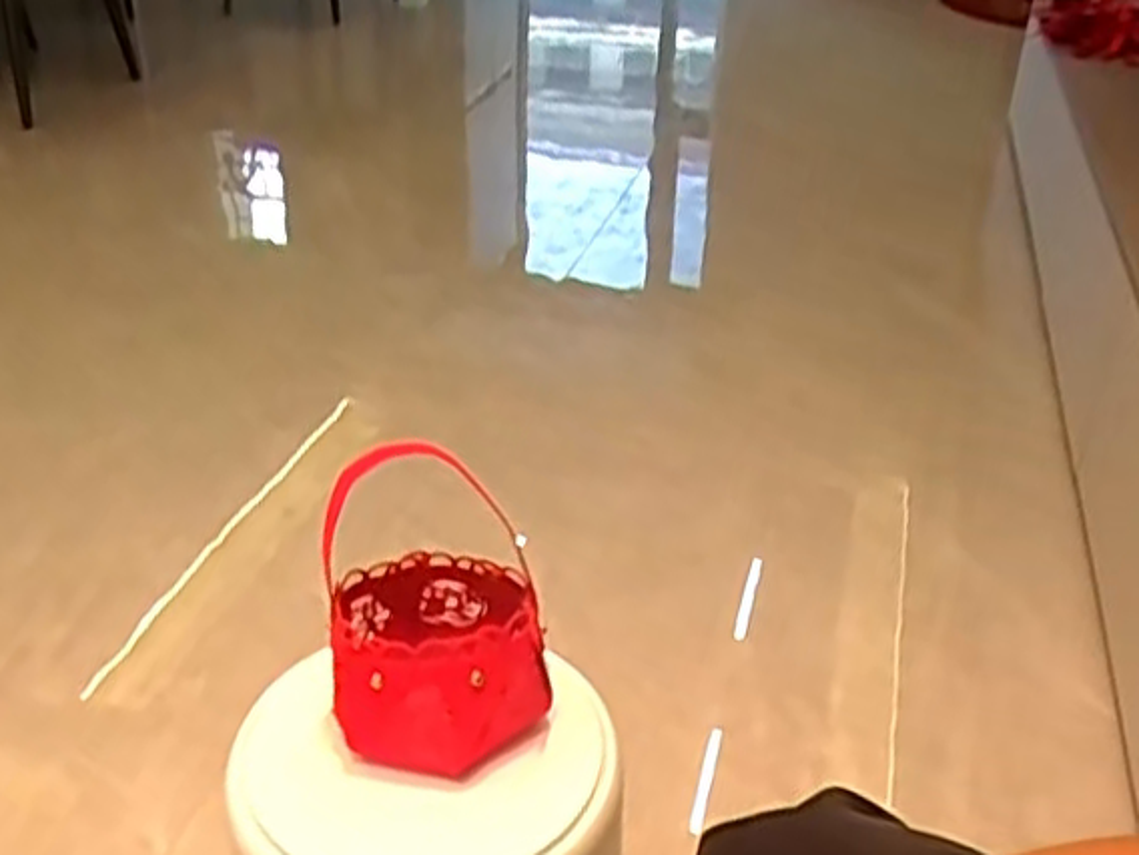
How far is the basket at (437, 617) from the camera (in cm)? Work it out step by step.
Opposite edges: (421, 440), (447, 777)
Physical size ≈ 18.9 cm
Size in pixels = √((447 − 421)² + (777 − 440)²) = 338 px
Focal length ≈ 1180 px
Distance from the camera = focal length × physical size / size in pixels = 1180 × 18.9 / 338 = 66.0 cm
